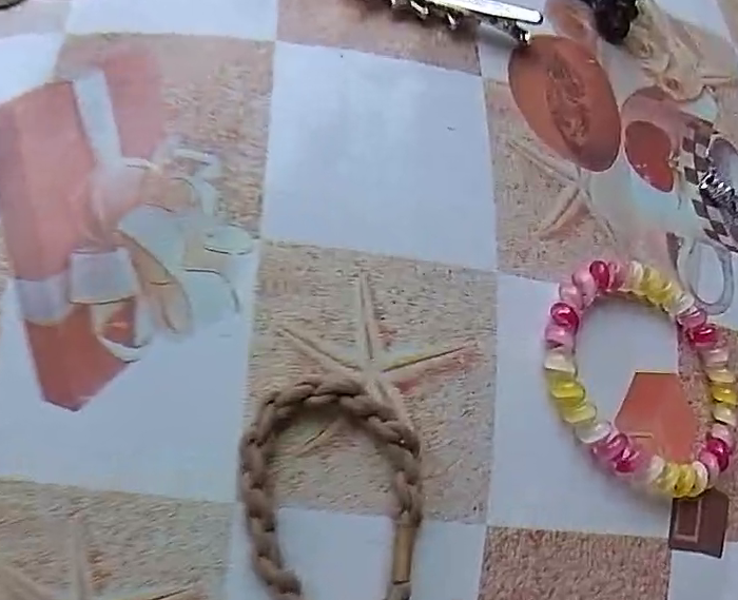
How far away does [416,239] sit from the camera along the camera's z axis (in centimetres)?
17.5

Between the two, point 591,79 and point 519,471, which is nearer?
point 519,471

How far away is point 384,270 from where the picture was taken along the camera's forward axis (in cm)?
17.0

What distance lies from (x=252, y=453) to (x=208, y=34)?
0.12m

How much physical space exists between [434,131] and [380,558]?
11.8cm

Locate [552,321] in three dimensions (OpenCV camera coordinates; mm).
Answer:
(50, 4, 173)

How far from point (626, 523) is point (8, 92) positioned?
21.4cm

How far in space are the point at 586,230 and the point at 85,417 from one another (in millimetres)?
150

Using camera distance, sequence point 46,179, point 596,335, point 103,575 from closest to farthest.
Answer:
1. point 103,575
2. point 46,179
3. point 596,335

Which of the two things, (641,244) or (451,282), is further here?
(641,244)

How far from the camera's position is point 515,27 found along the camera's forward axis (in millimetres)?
202

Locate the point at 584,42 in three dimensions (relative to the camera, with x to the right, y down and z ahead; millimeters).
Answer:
(81, -94, 215)

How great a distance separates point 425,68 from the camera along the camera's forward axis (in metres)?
0.19

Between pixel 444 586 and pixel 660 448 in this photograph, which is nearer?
pixel 444 586

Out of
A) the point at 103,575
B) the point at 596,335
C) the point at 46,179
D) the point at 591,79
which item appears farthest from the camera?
the point at 591,79

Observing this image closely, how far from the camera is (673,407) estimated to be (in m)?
0.18

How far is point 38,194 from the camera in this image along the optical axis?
15.6cm

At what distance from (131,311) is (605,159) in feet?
0.50

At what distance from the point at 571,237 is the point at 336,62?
0.276 ft

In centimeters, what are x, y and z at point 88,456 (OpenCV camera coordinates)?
(-6.6, 3.6, 14.0)

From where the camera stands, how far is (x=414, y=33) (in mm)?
198

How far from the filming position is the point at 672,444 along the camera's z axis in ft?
0.58

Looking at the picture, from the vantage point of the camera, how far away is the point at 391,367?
163mm
